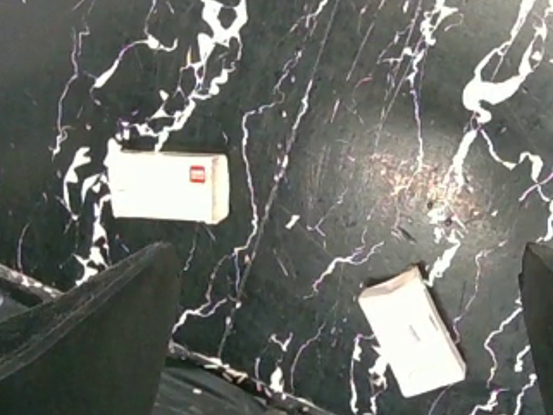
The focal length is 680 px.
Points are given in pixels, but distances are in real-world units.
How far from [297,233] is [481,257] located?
0.089 metres

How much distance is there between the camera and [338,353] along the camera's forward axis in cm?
34.1

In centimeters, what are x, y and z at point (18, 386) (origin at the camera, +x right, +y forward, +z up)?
(-3.0, 8.5, -2.1)

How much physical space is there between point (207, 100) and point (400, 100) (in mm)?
94

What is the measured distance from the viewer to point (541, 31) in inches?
10.66

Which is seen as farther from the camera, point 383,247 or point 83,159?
point 83,159

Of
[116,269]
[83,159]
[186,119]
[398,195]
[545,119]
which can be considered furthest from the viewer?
[83,159]

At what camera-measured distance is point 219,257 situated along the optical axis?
0.349 metres

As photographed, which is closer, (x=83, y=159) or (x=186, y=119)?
(x=186, y=119)

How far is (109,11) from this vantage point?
1.094ft

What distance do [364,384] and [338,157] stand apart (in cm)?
11.6

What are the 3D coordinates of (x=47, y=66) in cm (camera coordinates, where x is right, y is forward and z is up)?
(-11.5, 35.2, 7.2)

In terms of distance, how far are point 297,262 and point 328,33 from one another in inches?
4.39

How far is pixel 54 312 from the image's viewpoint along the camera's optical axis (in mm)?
108

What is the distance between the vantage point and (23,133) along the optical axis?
36.7 cm

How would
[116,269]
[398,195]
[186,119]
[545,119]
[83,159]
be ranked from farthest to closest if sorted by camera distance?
[83,159]
[186,119]
[398,195]
[545,119]
[116,269]

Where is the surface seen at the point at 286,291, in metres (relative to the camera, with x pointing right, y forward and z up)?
(0.006, 0.341, -0.042)

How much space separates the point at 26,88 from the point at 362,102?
176mm

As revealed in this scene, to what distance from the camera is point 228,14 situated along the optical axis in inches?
12.37

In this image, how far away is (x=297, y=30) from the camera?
305 mm

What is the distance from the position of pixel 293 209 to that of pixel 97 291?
21.6 cm

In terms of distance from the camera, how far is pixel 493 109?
0.286m

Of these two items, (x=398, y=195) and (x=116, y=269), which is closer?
(x=116, y=269)
